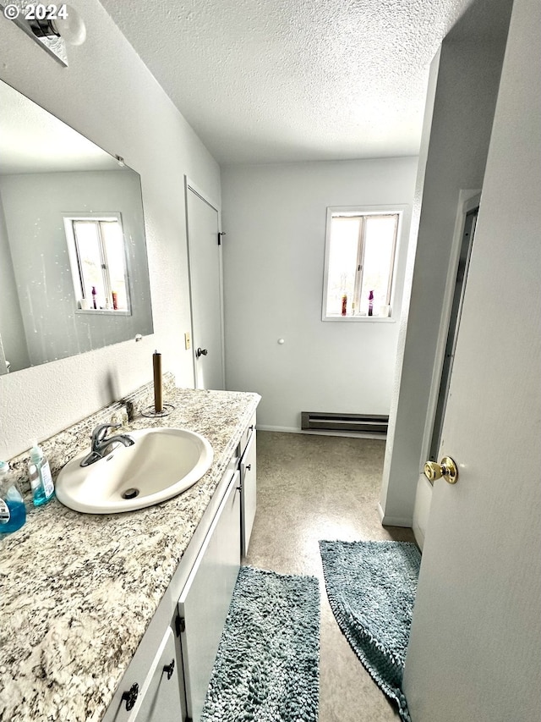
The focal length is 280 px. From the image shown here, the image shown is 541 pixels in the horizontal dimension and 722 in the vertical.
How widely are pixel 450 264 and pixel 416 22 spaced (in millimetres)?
975

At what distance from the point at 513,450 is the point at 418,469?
4.34ft

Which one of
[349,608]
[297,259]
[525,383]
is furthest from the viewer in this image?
[297,259]

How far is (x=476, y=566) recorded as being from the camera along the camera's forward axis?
59 centimetres

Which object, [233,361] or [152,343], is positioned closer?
[152,343]

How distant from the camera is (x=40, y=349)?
860mm

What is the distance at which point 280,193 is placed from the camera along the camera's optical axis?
240 cm

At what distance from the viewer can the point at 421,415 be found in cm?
159

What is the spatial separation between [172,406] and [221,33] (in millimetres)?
1609

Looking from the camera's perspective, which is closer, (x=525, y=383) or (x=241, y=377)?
(x=525, y=383)

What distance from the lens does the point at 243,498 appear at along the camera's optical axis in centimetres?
132

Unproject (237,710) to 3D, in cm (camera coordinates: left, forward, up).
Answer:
(11, 94, -118)

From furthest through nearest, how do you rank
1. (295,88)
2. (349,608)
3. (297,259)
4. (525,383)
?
(297,259), (295,88), (349,608), (525,383)

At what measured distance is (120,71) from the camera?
1.15 metres

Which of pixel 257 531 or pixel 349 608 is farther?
pixel 257 531

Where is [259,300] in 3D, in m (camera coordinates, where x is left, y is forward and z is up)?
(0.10, 2.62, 0.56)

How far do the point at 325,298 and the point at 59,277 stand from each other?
2025 mm

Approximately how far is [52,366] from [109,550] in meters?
0.61

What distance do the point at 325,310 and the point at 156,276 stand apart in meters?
1.54

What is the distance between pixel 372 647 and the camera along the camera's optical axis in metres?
1.09

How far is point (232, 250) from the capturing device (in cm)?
254

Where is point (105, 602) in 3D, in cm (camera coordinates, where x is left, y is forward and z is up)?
(29, 49, -42)

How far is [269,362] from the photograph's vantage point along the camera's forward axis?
2746mm
